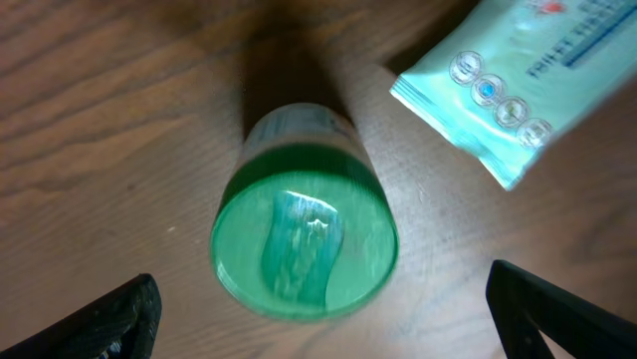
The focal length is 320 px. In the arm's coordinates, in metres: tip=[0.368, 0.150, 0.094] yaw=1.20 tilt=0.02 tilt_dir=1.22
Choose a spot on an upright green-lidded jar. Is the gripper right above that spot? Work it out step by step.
Upright green-lidded jar: at (303, 233)
Going straight down, the gripper lands at: (314, 259)
Error right in the picture ≈ -0.004 m
Error up in the picture ≈ 0.010 m
Picture right, in the arm's axes = (cos(yaw), sin(yaw)) = (cos(1.20), sin(1.20)) = (0.362, 0.932)
Picture up, in the arm's axes = (-sin(yaw), cos(yaw)) = (-0.932, 0.362)
Move = error right × picture right + error up × picture up = -0.004 × (0.362, 0.932) + 0.010 × (-0.932, 0.362) = (-0.011, 0.000) m
Target = tip + move = (0.368, 0.150) + (-0.011, 0.000) = (0.357, 0.150) m
Length of the move = √((-0.011)² + 0.000²) = 0.011 m
Lined up (within 0.02 m)? 0.011 < 0.02, so yes
